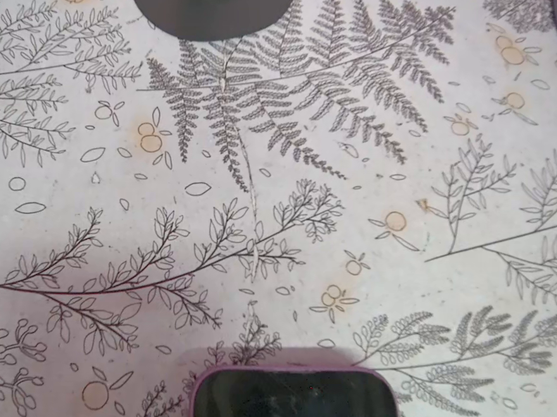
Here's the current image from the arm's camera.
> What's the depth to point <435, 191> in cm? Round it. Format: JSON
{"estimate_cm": 20}
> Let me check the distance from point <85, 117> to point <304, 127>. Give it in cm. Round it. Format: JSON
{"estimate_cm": 10}
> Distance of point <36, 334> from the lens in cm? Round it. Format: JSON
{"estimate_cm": 14}
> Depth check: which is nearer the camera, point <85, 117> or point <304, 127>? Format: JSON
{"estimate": "point <85, 117>"}
